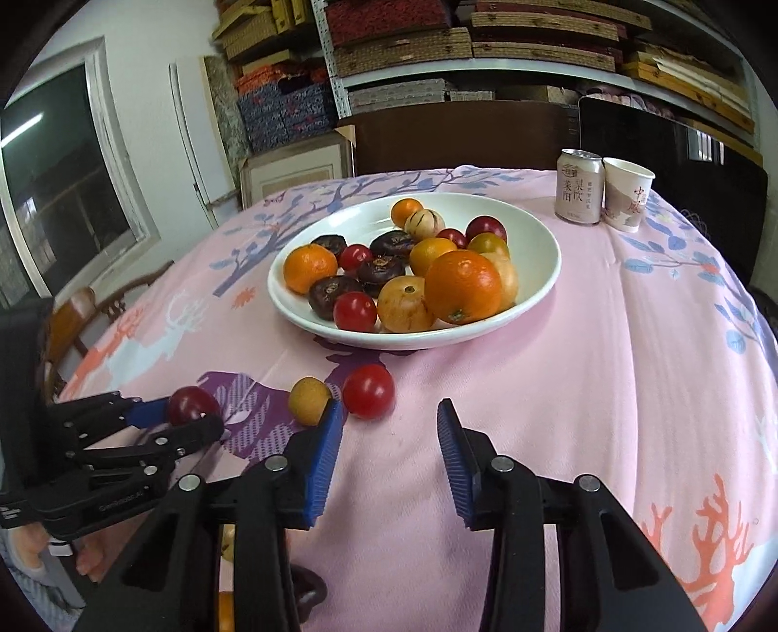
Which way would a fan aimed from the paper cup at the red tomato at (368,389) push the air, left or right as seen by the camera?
Left.

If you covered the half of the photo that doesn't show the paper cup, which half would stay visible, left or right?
Right.

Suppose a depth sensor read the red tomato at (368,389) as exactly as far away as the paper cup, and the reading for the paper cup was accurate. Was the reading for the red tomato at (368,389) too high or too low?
Too high.

